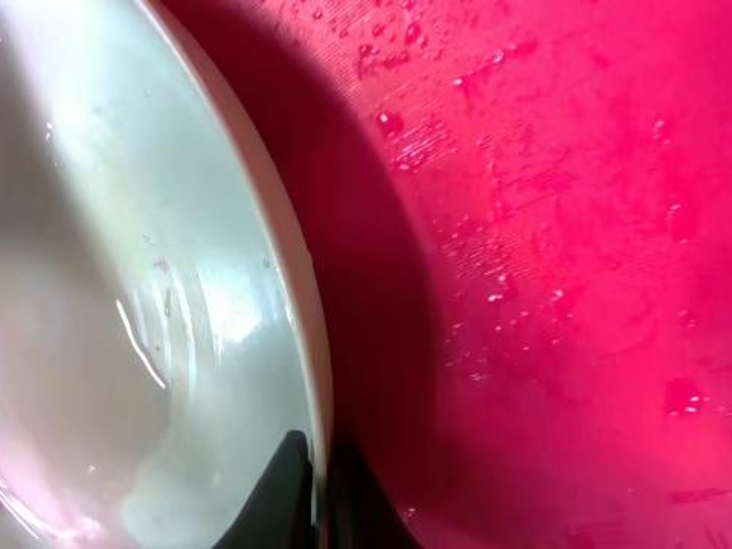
[request] i need the depth for the surface at (x=260, y=218)
Use cm.
[reply] approximately 8.8 centimetres
[request] Estimate depth: the surface at (x=31, y=520). Use cm.
[reply] approximately 14.4 centimetres
[request] Calculate the distance from the surface at (x=31, y=520) to the surface at (x=314, y=465). Use cm.
[reply] approximately 12.3 centimetres
[request] Which one is deeper in the image, the surface at (x=55, y=331) or the surface at (x=314, y=465)?
[reply] the surface at (x=55, y=331)
[request] What distance separates the surface at (x=163, y=476) from the camera (cm)?
[reply] approximately 11.7 centimetres
[request] Judging from the image, how far is the surface at (x=163, y=476) from the surface at (x=260, y=218) (cm)?
[reply] approximately 7.3 centimetres
[request] What's the spatial distance between the surface at (x=55, y=331) and the surface at (x=194, y=385) (cm)?
[reply] approximately 4.6 centimetres
[request] What is the depth value of the surface at (x=229, y=276) (cm)?
[reply] approximately 9.6 centimetres
